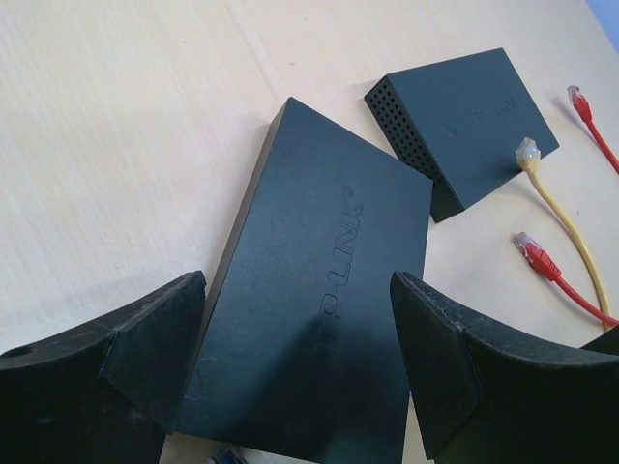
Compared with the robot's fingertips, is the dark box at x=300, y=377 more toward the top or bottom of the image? bottom
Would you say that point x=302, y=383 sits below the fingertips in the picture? yes
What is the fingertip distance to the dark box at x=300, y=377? 4.1 cm
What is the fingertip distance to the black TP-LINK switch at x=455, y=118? 18.2 cm
